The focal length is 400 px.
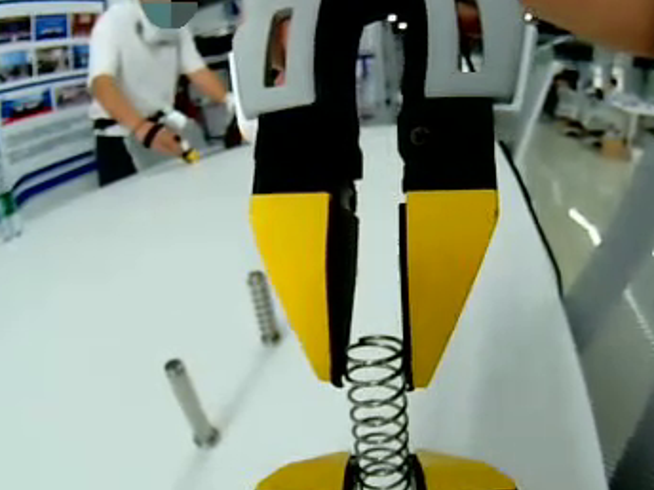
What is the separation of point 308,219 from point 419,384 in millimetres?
45

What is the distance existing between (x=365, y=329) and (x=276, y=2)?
0.816 ft

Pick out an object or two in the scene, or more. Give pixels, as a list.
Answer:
- spring [377,416]

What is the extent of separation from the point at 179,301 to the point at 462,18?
364 millimetres

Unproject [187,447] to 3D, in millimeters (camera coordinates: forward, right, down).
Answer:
(209, -86, 118)

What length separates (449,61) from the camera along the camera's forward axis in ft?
0.277

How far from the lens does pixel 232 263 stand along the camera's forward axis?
1.488 ft

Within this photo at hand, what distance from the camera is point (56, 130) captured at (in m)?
1.941

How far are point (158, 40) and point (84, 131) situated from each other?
127.7cm

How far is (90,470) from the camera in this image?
18.9cm

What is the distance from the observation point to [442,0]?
86 mm

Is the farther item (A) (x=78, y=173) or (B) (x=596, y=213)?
(B) (x=596, y=213)

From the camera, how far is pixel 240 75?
0.101 meters

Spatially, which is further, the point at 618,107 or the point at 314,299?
the point at 618,107

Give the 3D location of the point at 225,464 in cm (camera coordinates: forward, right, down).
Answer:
(19.5, -6.0, 12.0)

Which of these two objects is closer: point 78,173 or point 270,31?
point 270,31

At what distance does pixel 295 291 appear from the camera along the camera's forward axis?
93 millimetres

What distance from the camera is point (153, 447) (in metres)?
0.209
